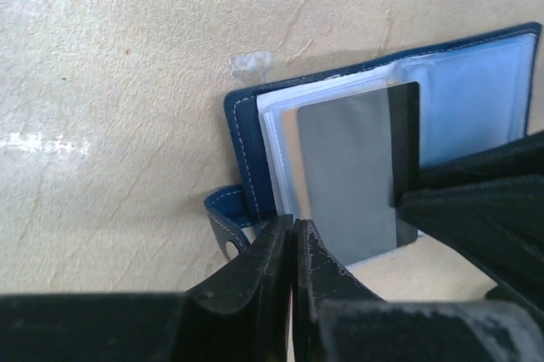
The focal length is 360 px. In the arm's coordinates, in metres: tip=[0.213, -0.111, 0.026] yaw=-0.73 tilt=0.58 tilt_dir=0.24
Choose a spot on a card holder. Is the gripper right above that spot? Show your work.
Card holder: pixel (240, 206)
Spot straight below the gripper: (288, 214)
Error right in the picture ≈ -0.020 m
Error up in the picture ≈ 0.005 m
Picture right, in the arm's axes = (cos(yaw), sin(yaw)) = (cos(-0.73), sin(-0.73)) = (0.745, -0.667)
Picture up, in the arm's axes = (-sin(yaw), cos(yaw)) = (0.667, 0.745)
Move = error right × picture right + error up × picture up = -0.020 × (0.745, -0.667) + 0.005 × (0.667, 0.745) = (-0.012, 0.017) m
Target = tip + move = (0.213, -0.111) + (-0.012, 0.017) = (0.201, -0.094) m
Length of the move = √((-0.012)² + 0.017²) = 0.021 m
Lined up (within 0.02 m)? 0.021 ≥ 0.02, so no
